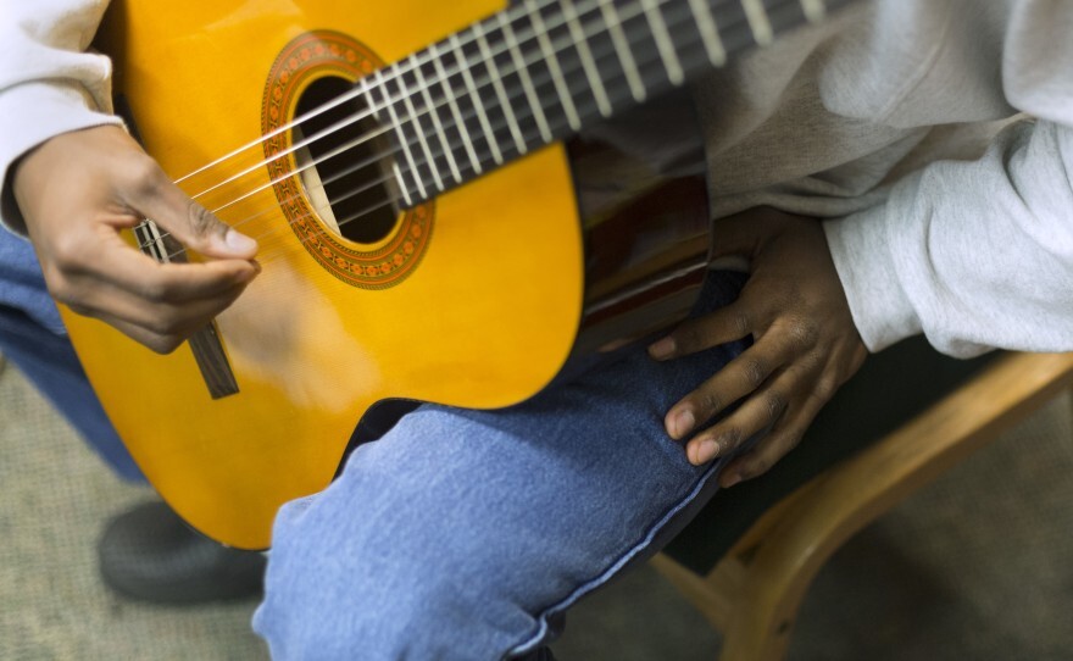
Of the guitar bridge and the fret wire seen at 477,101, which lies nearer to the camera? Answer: The fret wire
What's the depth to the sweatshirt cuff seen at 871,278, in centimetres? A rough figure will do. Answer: 74 centimeters
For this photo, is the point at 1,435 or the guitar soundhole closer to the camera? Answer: The guitar soundhole
